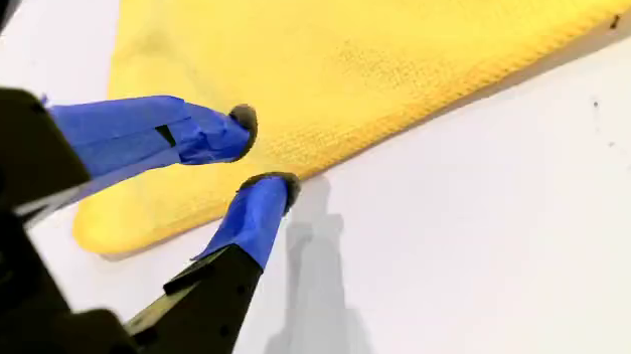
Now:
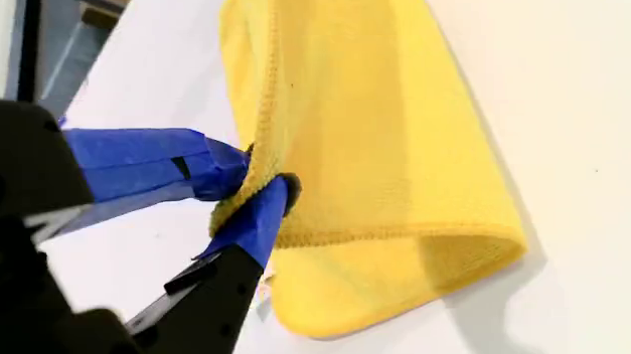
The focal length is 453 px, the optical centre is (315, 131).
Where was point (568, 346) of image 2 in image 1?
[340, 227]
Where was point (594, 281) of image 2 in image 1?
[382, 152]
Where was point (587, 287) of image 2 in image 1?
[374, 159]
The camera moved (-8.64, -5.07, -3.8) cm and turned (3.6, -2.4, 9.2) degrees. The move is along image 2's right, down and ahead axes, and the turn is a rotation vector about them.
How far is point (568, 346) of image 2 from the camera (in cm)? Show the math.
In image 1: (340, 227)
Lens distortion: small
Corrected for the turn = (340, 227) rotated by (-3.6, 2.4, -9.2) degrees = (377, 251)
Shift in x = 377 - 568 = -191 px
Pixels from centre = 377 - 315 = 62 px
Depth = (focal length × move right - pixels from centre × move ahead) / shift = (453 × (-8.64) - 62 × (-3.8)) / (-191) = (-3913.92 - (-235.6)) / (-191) = -3678.32 / (-191) = 19.3 cm
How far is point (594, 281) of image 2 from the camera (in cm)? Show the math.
In image 1: (382, 152)
Lens distortion: small
Corrected for the turn = (382, 152) rotated by (-3.6, 2.4, -9.2) degrees = (407, 168)
Shift in x = 407 - 594 = -187 px
Pixels from centre = 407 - 315 = 92 px
Depth = (focal length × move right - pixels from centre × move ahead) / shift = (453 × (-8.64) - 92 × (-3.8)) / (-187) = (-3913.92 - (-349.6)) / (-187) = -3564.32 / (-187) = 19.1 cm
